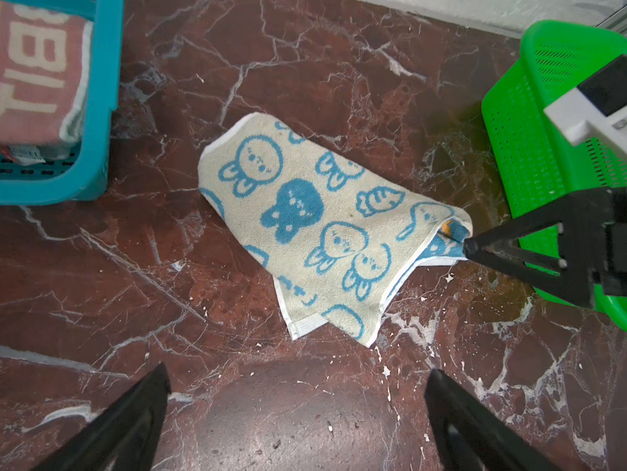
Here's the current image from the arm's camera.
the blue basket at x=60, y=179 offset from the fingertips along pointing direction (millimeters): 94
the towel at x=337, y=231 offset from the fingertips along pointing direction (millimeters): 208
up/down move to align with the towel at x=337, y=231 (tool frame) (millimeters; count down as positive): 44
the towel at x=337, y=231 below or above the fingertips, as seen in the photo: above
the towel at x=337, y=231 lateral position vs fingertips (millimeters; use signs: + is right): 51
